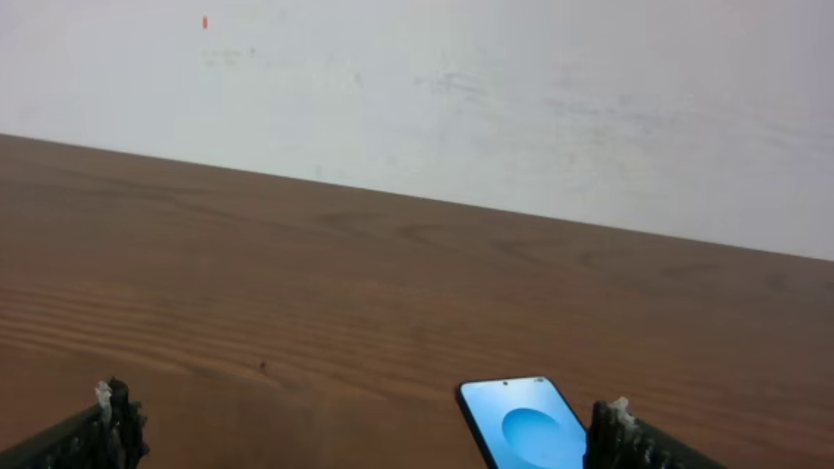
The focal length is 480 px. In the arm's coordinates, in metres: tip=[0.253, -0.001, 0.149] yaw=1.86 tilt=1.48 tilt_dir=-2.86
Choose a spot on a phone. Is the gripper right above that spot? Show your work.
Phone: pixel (528, 431)
Where the gripper would land: below the image
Gap right in the image ≈ 0.127 m
Gap up in the image ≈ 0.142 m
Image right, in the arm's axes = (cos(yaw), sin(yaw)) = (cos(1.86), sin(1.86)) = (-0.285, 0.958)
Image up, in the arm's axes = (-sin(yaw), cos(yaw)) = (-0.958, -0.285)
Move = gap right · image right + gap up · image up = 0.127 · (-0.285, 0.958) + 0.142 · (-0.958, -0.285) = (-0.172, 0.081) m
New position = tip + move = (0.253, -0.001) + (-0.172, 0.081) = (0.081, 0.080) m
Distance to move = √((-0.172)² + 0.081²) = 0.190 m
Lined up (within 0.02 m)? 0.190 ≥ 0.02, so no
